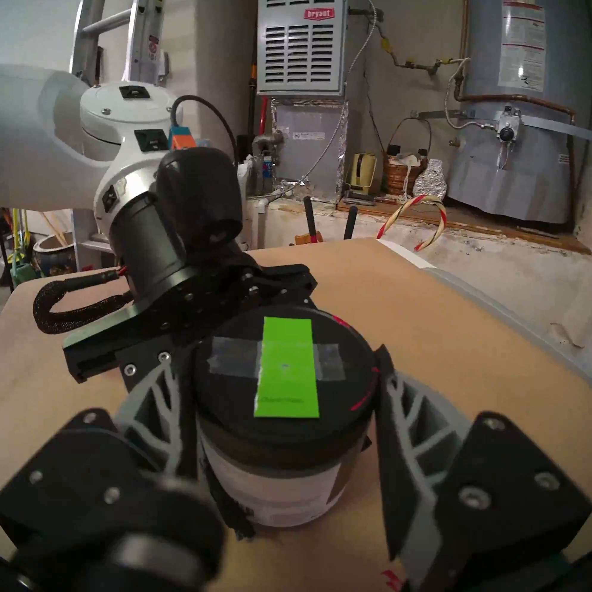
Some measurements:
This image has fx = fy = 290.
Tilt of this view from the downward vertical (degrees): 57 deg
